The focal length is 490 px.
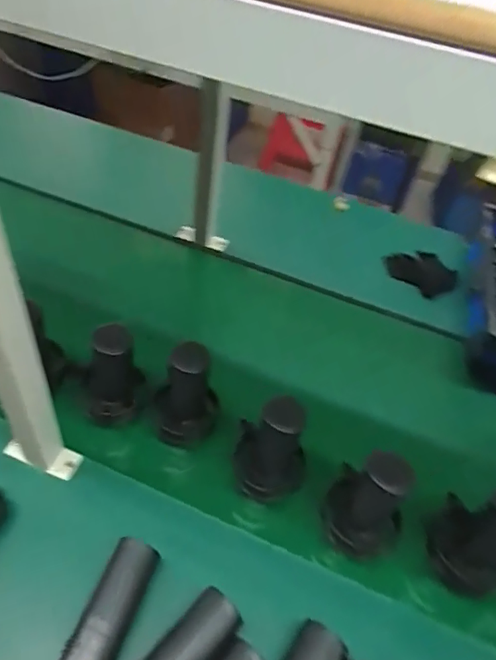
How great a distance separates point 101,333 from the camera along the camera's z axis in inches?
25.36

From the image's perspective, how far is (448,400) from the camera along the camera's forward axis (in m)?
0.892

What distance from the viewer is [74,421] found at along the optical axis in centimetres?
77.3

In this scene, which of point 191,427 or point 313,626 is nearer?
point 313,626

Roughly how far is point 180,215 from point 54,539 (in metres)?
1.042

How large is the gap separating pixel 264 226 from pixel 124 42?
2.352ft

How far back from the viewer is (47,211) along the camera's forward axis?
1.149 m

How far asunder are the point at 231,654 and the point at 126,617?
120 mm

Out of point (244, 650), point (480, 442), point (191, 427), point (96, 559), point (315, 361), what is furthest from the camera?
point (315, 361)

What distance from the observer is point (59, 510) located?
65.1 cm

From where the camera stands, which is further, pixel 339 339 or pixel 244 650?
pixel 339 339

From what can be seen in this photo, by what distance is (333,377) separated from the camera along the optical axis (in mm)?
945

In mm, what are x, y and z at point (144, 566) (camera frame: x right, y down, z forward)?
(-121, 274, 577)

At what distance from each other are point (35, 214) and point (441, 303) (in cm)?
94.2

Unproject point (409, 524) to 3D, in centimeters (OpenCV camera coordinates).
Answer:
(21.4, 26.0, 68.4)

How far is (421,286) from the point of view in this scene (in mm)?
1063

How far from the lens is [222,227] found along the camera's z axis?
111.0cm

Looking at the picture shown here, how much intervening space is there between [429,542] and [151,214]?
1.139m

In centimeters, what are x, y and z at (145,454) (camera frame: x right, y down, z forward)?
(-16.1, 19.4, 77.3)

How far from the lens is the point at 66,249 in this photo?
1229mm

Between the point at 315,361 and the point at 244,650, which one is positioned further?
the point at 315,361

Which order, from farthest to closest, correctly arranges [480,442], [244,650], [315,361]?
[315,361]
[480,442]
[244,650]

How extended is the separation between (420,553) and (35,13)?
712mm
